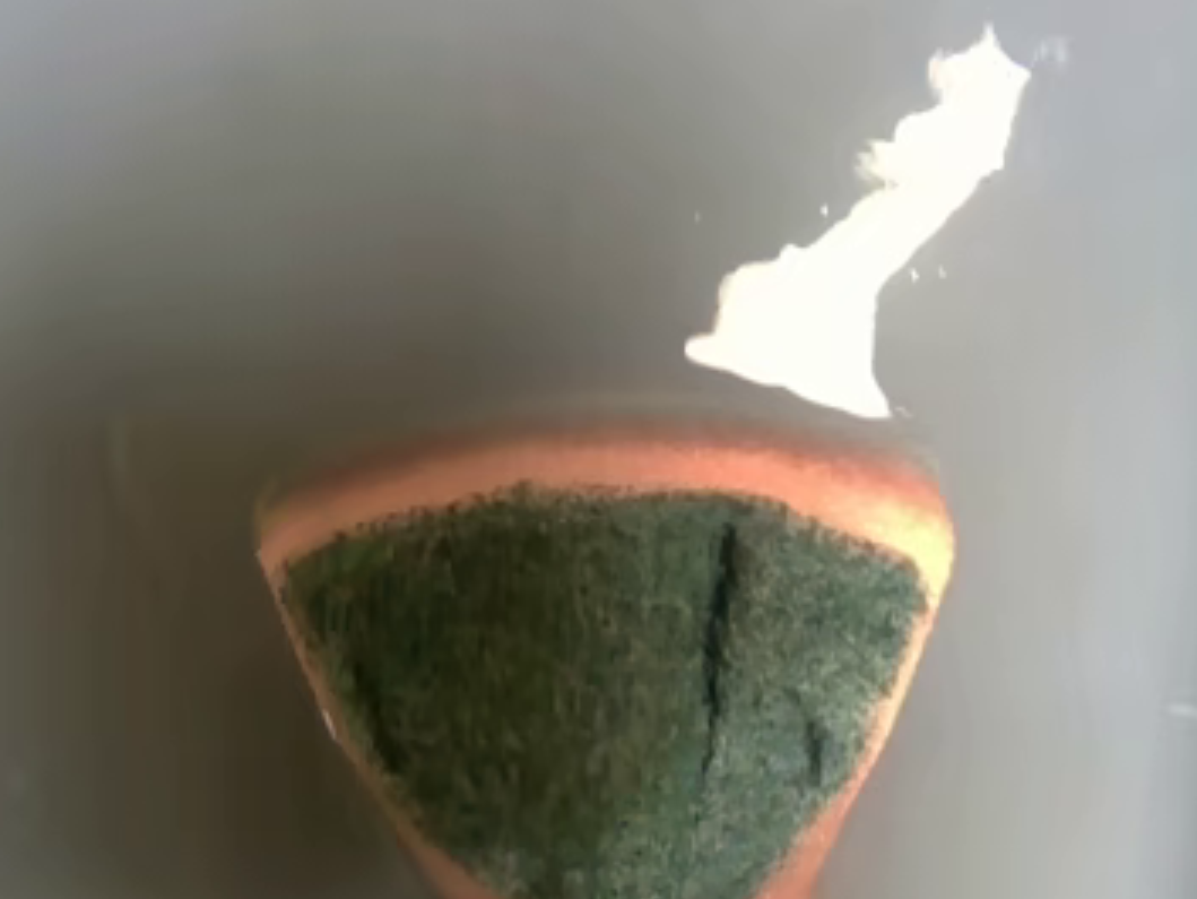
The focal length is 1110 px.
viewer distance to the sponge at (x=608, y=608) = 88 millimetres
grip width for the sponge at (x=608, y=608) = 45 millimetres
